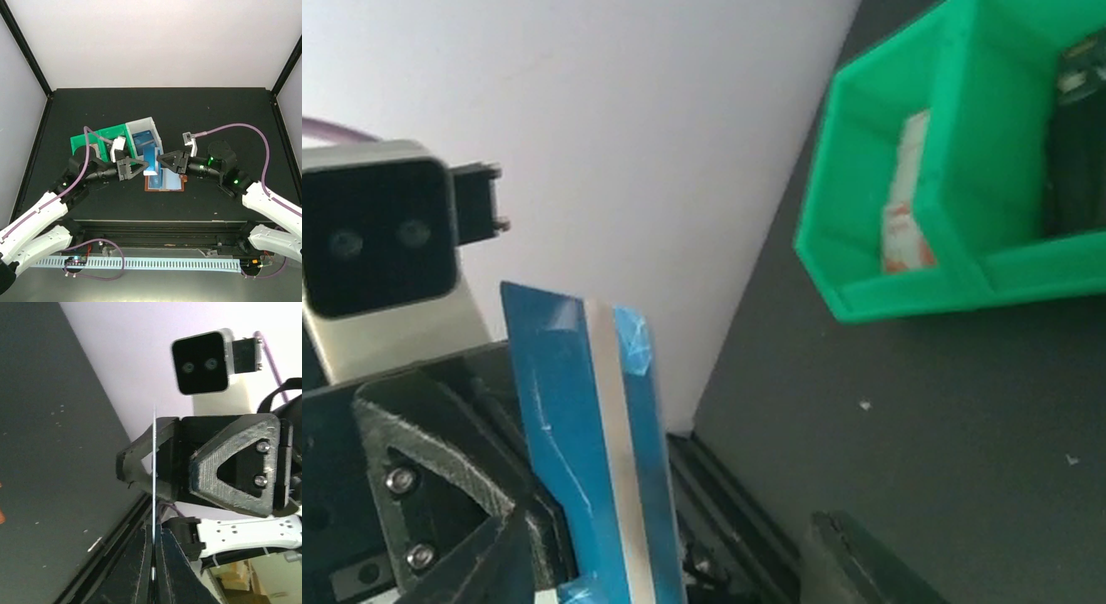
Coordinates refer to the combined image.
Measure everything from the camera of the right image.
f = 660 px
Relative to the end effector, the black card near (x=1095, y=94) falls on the right.
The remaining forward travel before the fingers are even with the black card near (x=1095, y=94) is 0.30 metres.
